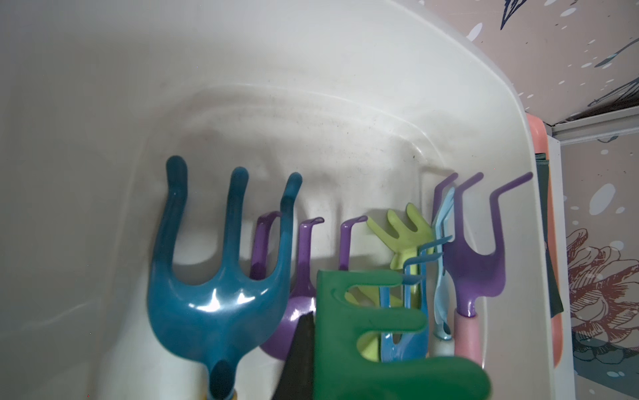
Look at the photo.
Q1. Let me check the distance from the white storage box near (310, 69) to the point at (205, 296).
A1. They're about 13.0cm apart.

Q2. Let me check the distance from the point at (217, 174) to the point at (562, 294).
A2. They're about 65.2cm apart.

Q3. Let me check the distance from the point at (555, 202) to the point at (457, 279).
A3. They're about 45.1cm apart.

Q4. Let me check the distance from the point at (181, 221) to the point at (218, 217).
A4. They're about 1.8cm apart.

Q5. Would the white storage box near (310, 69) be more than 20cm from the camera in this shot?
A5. No.

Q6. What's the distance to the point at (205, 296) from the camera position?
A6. Roughly 11.5cm from the viewpoint.

